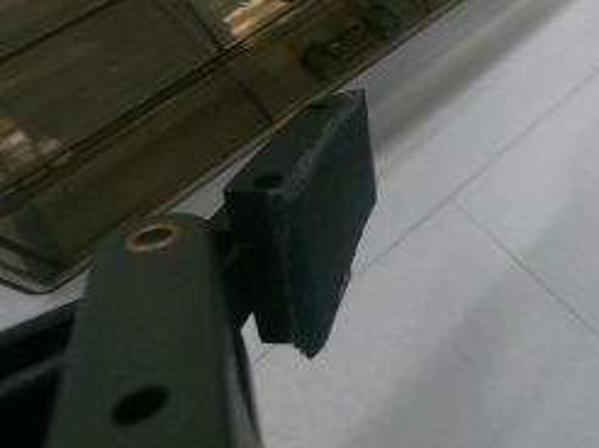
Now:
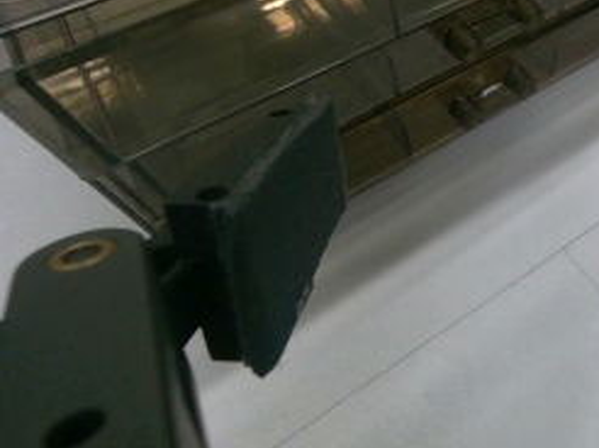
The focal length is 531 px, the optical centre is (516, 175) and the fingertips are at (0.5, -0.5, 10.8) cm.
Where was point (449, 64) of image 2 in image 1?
[278, 7]
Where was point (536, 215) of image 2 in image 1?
[418, 166]
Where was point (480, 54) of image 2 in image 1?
out of view
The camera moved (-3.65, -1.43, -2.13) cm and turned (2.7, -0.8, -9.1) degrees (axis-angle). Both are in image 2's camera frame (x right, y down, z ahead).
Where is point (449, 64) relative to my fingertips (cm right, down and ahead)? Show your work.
Same point in image 1: (278, 7)
Lens distortion: small
With the camera's turn undone = (278, 7) rotated by (-2.7, 0.8, 9.1) degrees = (317, 1)
Shift in x = 317 - 449 = -132 px
Pixels from centre = 317 - 516 = -199 px
Depth = (focal length · move right - pixels from centre · move ahead) / shift = (531 · (-3.65) - (-199) · (-2.13)) / (-132) = (-1938.15 - 423.87) / (-132) = -2362.02 / (-132) = 17.9 cm
Right of the camera = (x - centre x) · depth / focal length = (449 - 516) · 17.9 / 531 = -2.3 cm
Down from the camera = (y - centre y) · depth / focal length = (64 - 175) · 17.9 / 531 = -3.7 cm
From the fingertips = (right, down, depth) - fingertips = (-2.3, -3.7, 17.9) - (0.5, -0.5, 10.8) = (-2.8, -3.2, 7.1) cm
Between the fingers? no
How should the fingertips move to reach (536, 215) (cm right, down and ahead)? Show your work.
Same point in image 1: (418, 166)
Lens distortion: small
With the camera's turn undone = (418, 166) rotated by (-2.7, 0.8, 9.1) degrees = (426, 176)
Shift in x = 426 - 536 = -110 px
Pixels from centre = 426 - 516 = -90 px
Depth = (focal length · move right - pixels from centre · move ahead) / shift = (531 · (-3.65) - (-90) · (-2.13)) / (-110) = (-1938.15 - 191.7) / (-110) = -2129.85 / (-110) = 19.4 cm
Right of the camera = (x - centre x) · depth / focal length = (536 - 516) · 19.4 / 531 = 0.7 cm
Down from the camera = (y - centre y) · depth / focal length = (215 - 175) · 19.4 / 531 = 1.5 cm
From the fingertips = (right, down, depth) - fingertips = (0.7, 1.5, 19.4) - (0.5, -0.5, 10.8) = (0.2, 2.0, 8.6) cm
Between the fingers? no
